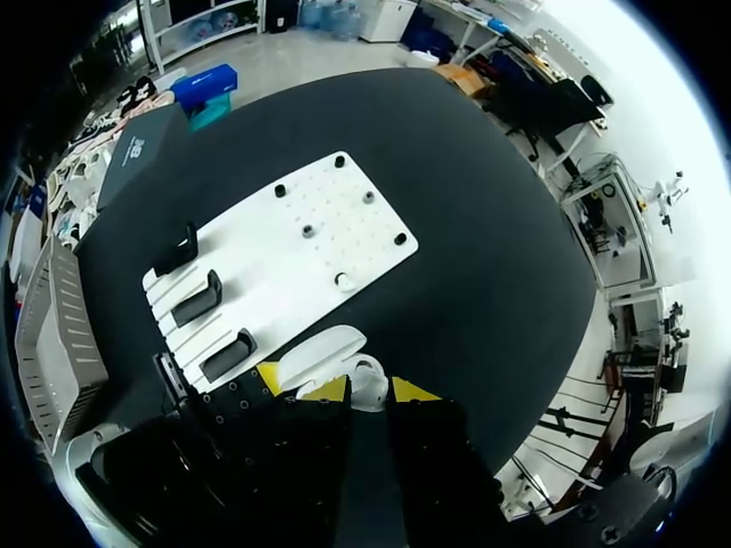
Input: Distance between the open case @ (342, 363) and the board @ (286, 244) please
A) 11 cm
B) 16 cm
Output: B
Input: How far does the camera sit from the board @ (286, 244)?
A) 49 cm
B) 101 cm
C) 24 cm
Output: C
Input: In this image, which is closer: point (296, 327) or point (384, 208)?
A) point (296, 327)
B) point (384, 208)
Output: A
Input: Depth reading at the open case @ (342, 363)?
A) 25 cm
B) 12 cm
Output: B
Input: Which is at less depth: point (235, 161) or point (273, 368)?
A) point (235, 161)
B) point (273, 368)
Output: B
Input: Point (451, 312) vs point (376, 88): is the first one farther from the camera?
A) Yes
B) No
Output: B
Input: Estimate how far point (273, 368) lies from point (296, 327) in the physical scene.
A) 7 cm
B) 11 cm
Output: B
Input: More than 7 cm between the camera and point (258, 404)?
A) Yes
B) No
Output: A
